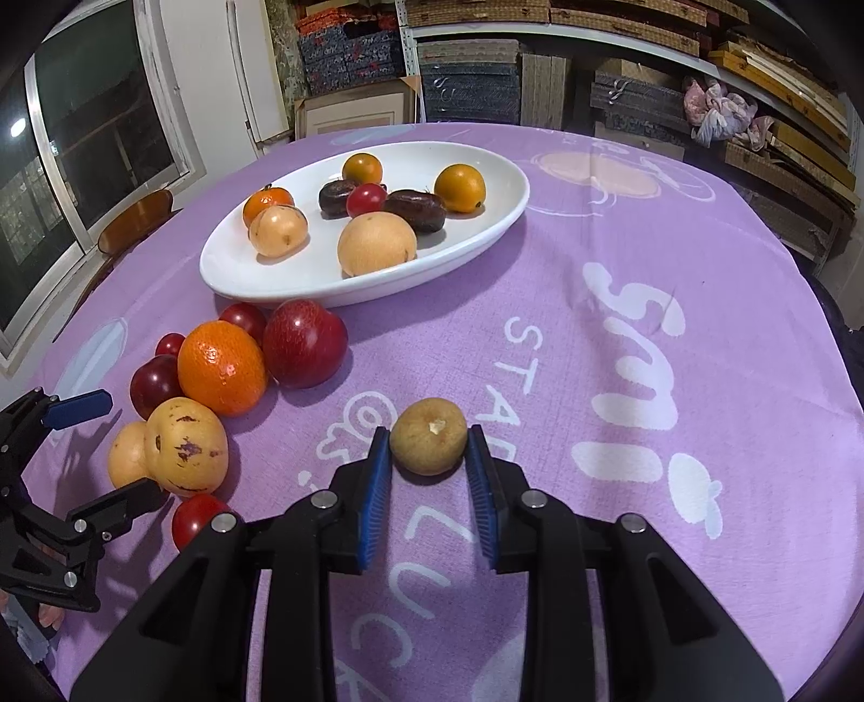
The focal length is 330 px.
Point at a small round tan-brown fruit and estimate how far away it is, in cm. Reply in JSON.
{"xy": [430, 434], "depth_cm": 11.0}
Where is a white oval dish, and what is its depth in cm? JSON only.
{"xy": [232, 269], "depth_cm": 21.3}
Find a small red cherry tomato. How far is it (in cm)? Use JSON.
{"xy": [367, 198], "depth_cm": 22.2}
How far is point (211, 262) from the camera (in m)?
0.200
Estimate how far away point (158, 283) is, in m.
0.268
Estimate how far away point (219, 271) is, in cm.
19.6
